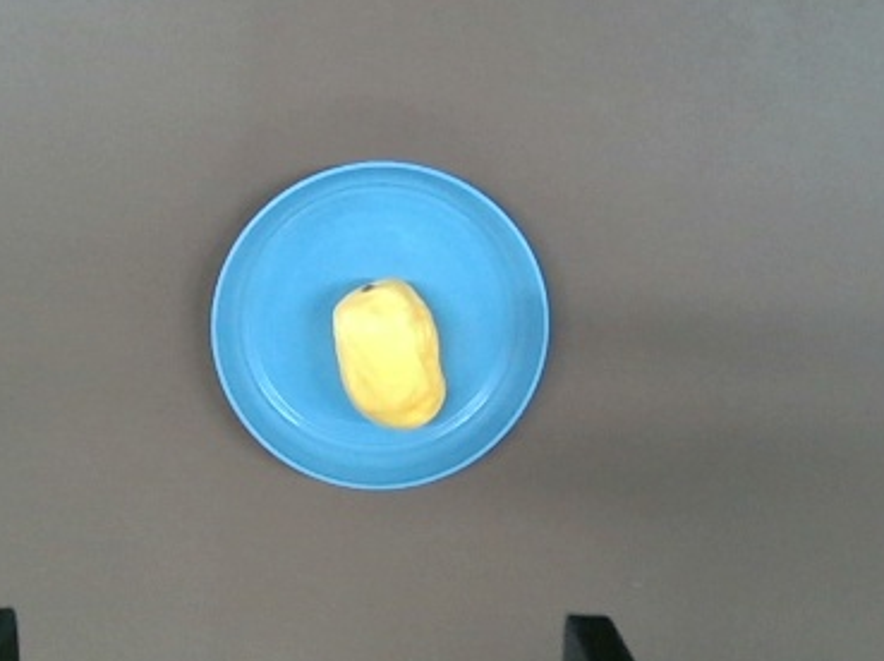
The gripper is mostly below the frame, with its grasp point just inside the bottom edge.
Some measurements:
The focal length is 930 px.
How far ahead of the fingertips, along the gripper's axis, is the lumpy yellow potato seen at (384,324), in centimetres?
35.7 centimetres
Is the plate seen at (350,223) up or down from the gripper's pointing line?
Up
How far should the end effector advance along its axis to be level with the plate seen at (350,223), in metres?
0.390 metres
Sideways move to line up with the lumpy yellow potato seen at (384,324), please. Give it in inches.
Right by 1.1 inches
